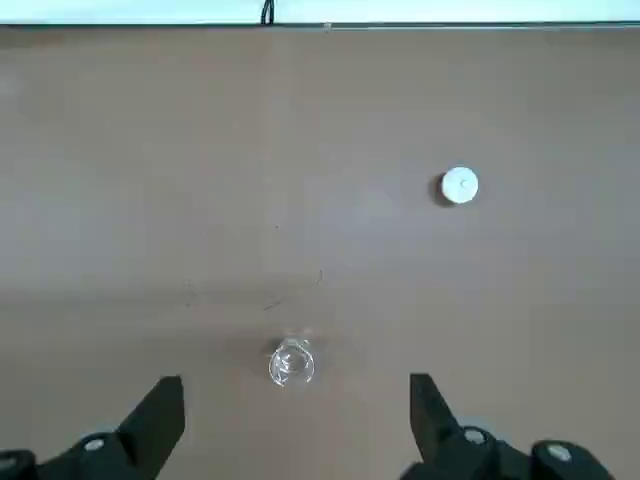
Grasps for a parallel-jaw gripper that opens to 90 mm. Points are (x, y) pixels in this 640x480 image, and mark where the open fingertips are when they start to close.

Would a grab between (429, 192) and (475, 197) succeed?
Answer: Yes

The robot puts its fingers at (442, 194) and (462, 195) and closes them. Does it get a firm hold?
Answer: No

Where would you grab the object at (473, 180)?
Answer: [[443, 166], [462, 209]]

